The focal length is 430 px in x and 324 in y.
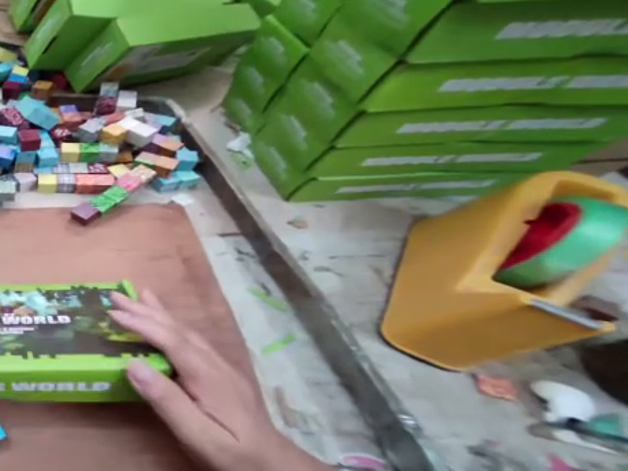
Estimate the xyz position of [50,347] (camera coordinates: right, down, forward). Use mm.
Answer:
(-125, 97, 256)

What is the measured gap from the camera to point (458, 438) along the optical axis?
45.6cm

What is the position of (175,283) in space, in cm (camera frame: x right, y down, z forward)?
(-8.5, 5.7, 42.3)

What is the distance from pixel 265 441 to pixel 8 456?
160 millimetres

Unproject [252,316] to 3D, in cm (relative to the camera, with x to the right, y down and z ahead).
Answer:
(-3.0, 9.4, 45.1)

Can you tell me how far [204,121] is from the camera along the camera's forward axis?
2.018ft

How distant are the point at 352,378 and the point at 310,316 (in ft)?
0.20

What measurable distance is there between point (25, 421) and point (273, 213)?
361 millimetres

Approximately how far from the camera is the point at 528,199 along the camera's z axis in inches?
21.16

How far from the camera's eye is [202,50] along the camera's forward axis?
1.960 ft

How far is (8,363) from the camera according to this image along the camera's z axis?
0.760ft

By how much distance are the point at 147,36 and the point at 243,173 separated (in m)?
0.23

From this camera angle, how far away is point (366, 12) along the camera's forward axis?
44.0 centimetres

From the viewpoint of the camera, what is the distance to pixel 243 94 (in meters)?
0.61

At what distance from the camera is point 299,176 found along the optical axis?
0.54 m

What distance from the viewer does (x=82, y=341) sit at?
0.896ft
